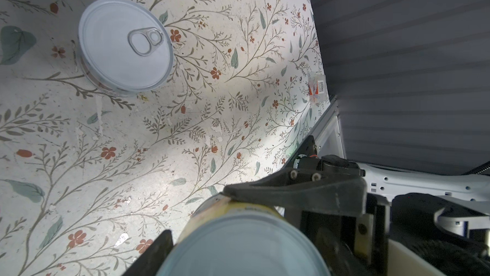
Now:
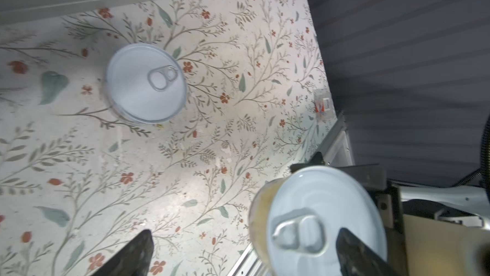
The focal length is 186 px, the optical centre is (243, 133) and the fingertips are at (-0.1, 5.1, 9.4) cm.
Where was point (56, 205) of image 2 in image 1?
[27, 178]
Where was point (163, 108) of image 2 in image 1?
[147, 76]
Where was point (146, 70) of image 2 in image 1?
[126, 30]
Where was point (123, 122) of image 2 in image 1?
[103, 91]
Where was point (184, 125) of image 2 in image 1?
[172, 100]
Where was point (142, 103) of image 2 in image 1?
[122, 69]
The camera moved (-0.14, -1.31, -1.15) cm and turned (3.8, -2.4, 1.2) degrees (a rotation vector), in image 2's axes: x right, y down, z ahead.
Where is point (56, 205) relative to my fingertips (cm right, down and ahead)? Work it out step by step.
In image 1: (27, 178)
Lens distortion: small
With the camera's turn undone = (27, 178) rotated by (-3.8, 2.4, -1.2) degrees = (42, 193)
Disparity in x = 42 - 56 = -14 px
Pixels from centre = 42 - 243 = -201 px
Depth = (focal length * move right - pixels from centre * move ahead) / disparity = (186 * (-0.14) - (-201) * (-1.15)) / (-14) = (-26.04 - 231.15) / (-14) = -257.19 / (-14) = 18.4 cm
Right of the camera: about -18.7 cm
Down from the camera: about 6.7 cm
Offset = (right, down, depth) - fingertips = (-18.7, 6.7, 18.4) - (-0.1, 5.1, 9.4) = (-18.6, 1.6, 9.0) cm
Between the fingers? no
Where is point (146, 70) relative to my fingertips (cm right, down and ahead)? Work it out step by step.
In image 1: (126, 30)
Lens distortion: small, but non-square pixels can throw off triangulation
Estimated depth: about 18.7 cm
Right of the camera: about -9.8 cm
Down from the camera: about -6.0 cm
Offset = (right, down, depth) - fingertips = (-9.8, -6.0, 18.7) - (-0.1, 5.1, 9.4) = (-9.7, -11.1, 9.3) cm
Between the fingers? no
